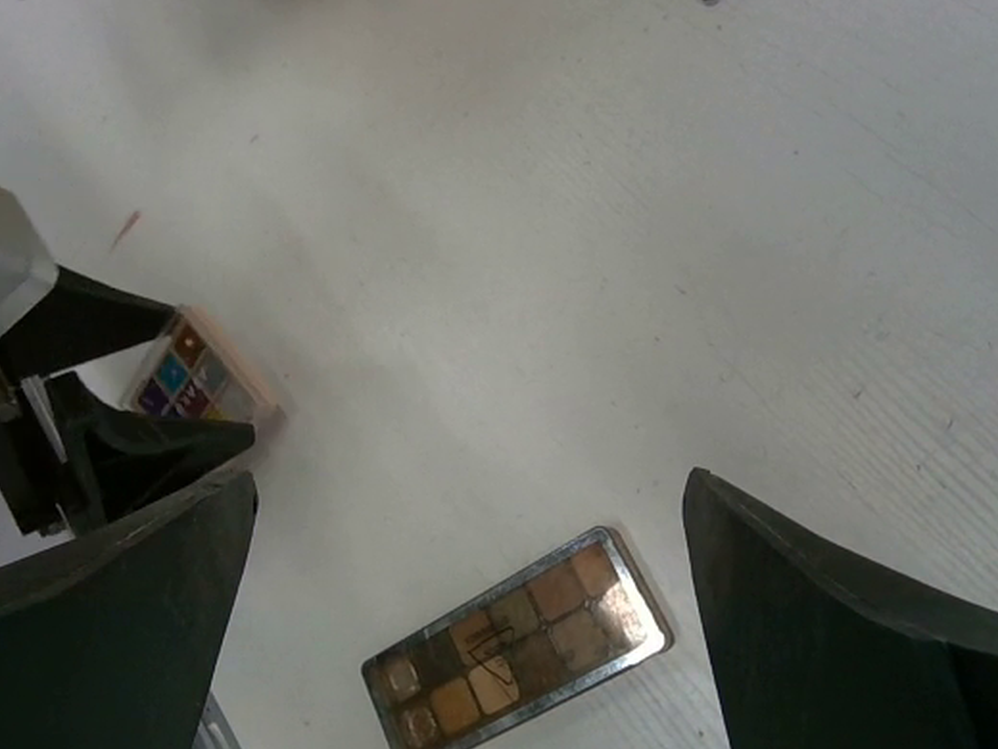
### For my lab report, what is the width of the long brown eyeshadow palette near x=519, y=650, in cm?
roughly 5.2 cm

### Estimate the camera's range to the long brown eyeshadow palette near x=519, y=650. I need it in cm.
roughly 30.4 cm

